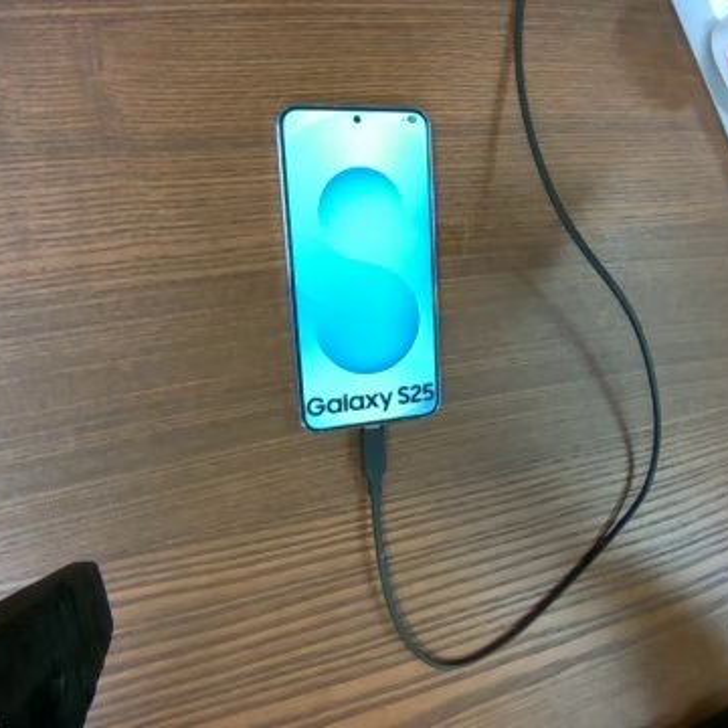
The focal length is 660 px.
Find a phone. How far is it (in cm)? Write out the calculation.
Location: (352, 150)
Edges: (353, 109), (369, 424)
Span in pixels = √((369 − 353)² + (424 − 109)²) = 315 px
Real span ≈ 14.4 cm
Depth = focal length × real span / span in pixels = 660 × 14.4 / 315 = 30.2 cm
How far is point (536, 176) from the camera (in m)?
0.340
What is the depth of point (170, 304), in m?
0.283
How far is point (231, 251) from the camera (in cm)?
28.9
